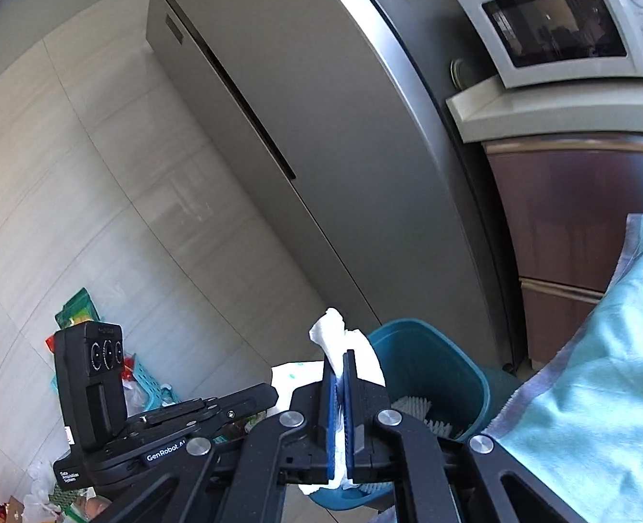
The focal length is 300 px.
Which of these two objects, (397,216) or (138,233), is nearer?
(397,216)

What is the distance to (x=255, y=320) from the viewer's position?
1.341 meters

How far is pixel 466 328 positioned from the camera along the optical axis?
708 millimetres

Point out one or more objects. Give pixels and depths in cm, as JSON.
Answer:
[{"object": "tissue", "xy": [333, 336], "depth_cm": 12.1}]

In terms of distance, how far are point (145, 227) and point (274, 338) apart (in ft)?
2.602

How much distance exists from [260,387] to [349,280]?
884mm

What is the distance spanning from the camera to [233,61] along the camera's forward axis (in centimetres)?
63.9

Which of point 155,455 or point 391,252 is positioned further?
point 391,252

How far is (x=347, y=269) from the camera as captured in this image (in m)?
1.027

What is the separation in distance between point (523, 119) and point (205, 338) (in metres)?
1.338

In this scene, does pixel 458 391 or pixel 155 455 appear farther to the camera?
pixel 458 391

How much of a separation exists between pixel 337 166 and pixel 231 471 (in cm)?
67.5

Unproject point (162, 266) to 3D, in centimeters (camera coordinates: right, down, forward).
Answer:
(-66.4, 0.7, 110.6)

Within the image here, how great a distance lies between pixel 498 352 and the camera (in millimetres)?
660

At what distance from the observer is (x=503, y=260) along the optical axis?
59.0 cm

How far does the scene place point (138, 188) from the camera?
3.373 feet

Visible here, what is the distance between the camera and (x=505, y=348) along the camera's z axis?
2.207 feet

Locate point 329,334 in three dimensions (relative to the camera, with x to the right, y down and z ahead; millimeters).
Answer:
(3, 31, 121)
